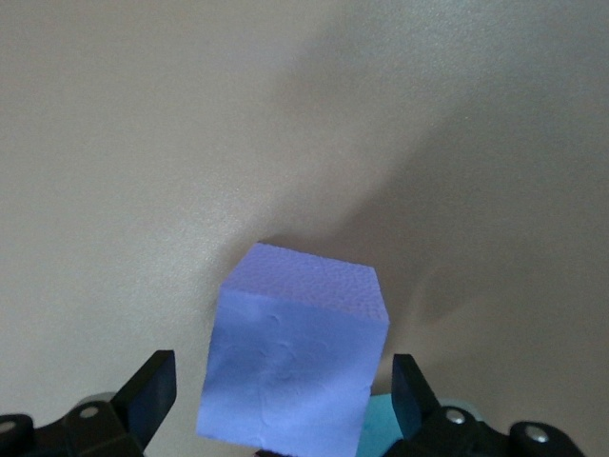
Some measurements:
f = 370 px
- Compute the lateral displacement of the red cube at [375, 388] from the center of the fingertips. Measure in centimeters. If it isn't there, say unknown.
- unknown
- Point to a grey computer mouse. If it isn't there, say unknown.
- unknown
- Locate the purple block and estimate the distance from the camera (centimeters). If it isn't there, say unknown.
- [294, 352], 12.6cm
